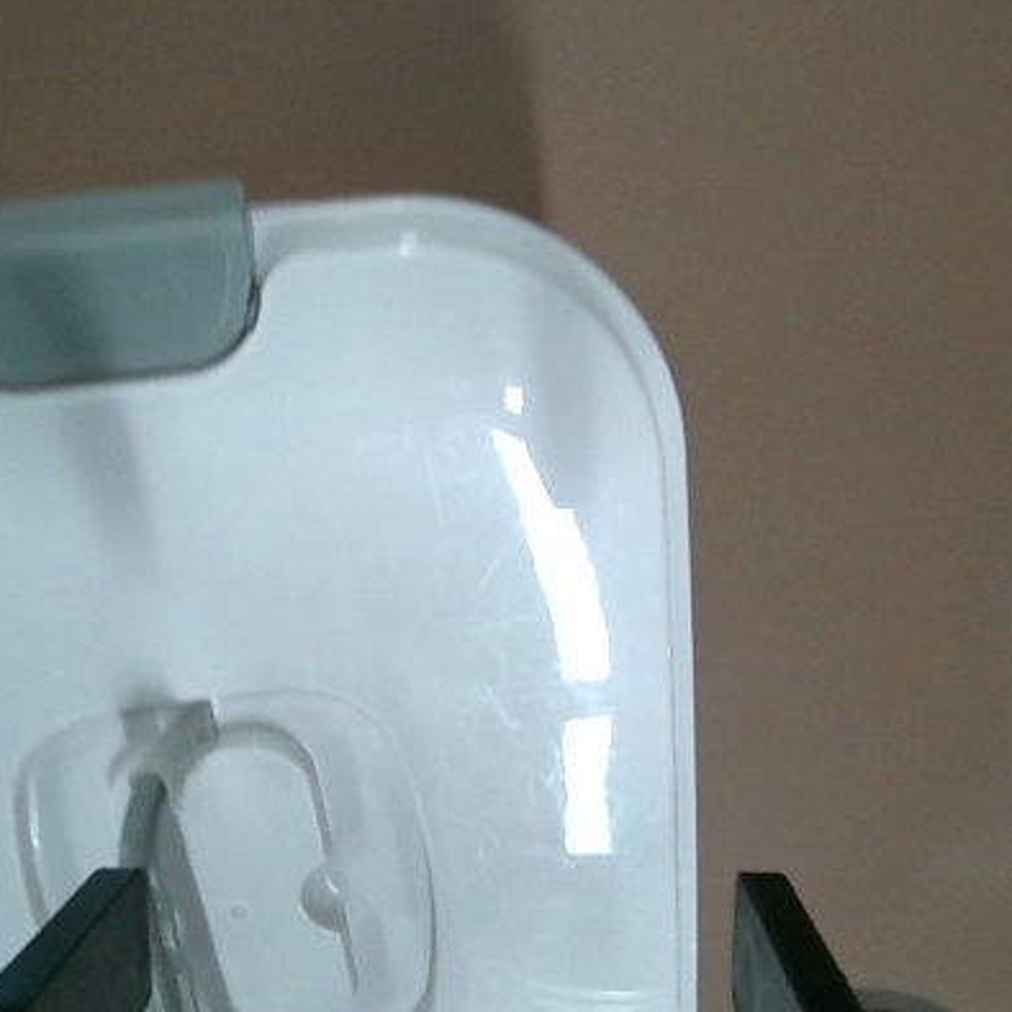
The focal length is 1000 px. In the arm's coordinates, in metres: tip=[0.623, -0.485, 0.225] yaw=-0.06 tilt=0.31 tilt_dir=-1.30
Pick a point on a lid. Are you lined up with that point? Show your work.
Lid: at (373, 550)
Going straight down, the gripper lands at: (425, 699)
Gap right in the image ≈ -0.009 m
Gap up in the image ≈ 0.039 m
Image right, in the arm's axes = (cos(yaw), sin(yaw)) = (cos(-0.06), sin(-0.06)) = (0.998, -0.060)
Image up, in the arm's axes = (-sin(yaw), cos(yaw)) = (0.060, 0.998)
Move = gap right × image right + gap up × image up = -0.009 × (0.998, -0.060) + 0.039 × (0.060, 0.998) = (-0.007, 0.039) m
New position = tip + move = (0.623, -0.485) + (-0.007, 0.039) = (0.616, -0.446) m
Length of the move = √((-0.007)² + 0.039²) = 0.040 m
Lined up (within 0.02 m)? 0.040 ≥ 0.02, so no
